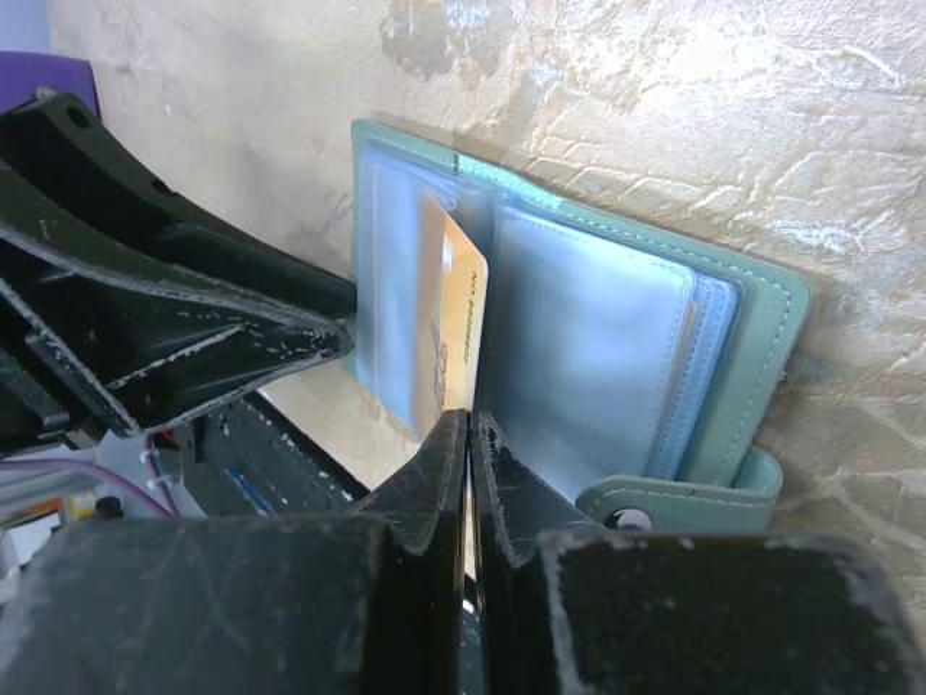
Q: Looking across the image horizontally, which side of the card holder at (523, 217) are the gripper fingers on?
A: left
Q: Hey, how would you shift the tan credit card at (452, 267) so it ends up where the card holder at (523, 217) is? Use the camera's left/right, up/down and forward/back. Measure in m.
A: 0.019 to the right; 0.013 up; 0.002 forward
